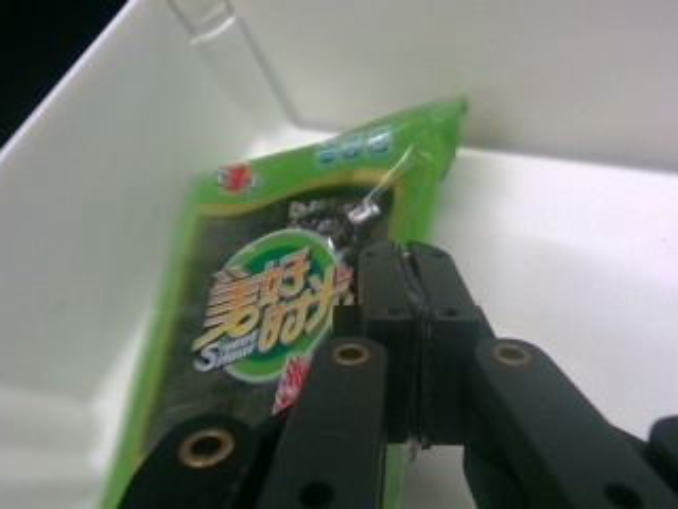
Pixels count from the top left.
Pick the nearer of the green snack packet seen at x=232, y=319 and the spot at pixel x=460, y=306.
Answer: the spot at pixel x=460, y=306
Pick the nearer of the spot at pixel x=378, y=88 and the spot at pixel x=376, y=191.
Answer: the spot at pixel x=376, y=191
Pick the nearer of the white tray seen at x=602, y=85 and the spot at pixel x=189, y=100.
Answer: the white tray seen at x=602, y=85
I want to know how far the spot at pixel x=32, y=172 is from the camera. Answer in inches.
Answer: about 6.2 in
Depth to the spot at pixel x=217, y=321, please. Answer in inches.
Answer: about 6.1 in
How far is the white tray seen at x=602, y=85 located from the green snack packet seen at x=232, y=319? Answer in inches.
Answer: about 5.3 in
